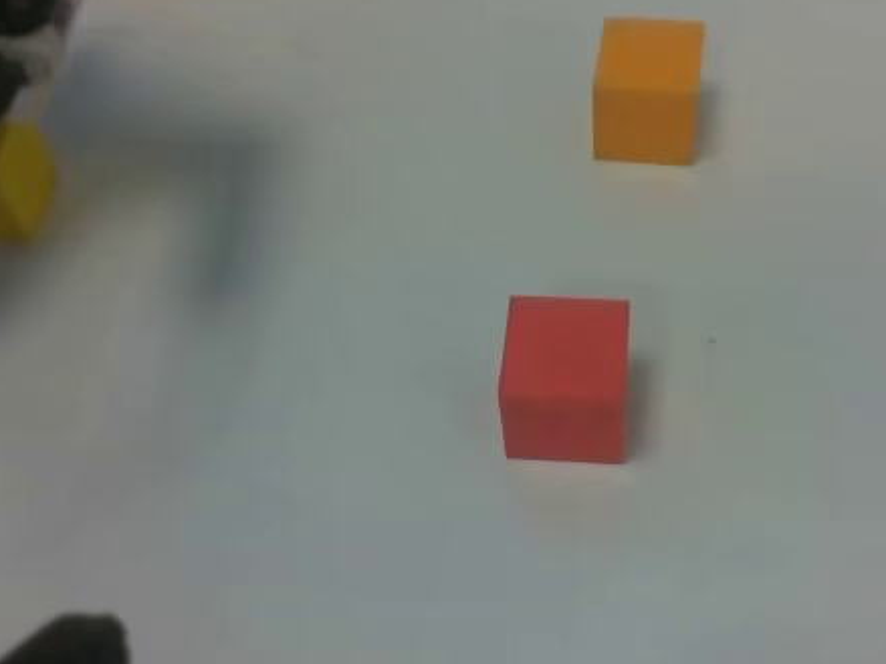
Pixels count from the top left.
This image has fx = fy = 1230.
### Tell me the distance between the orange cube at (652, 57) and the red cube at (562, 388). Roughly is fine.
16 centimeters

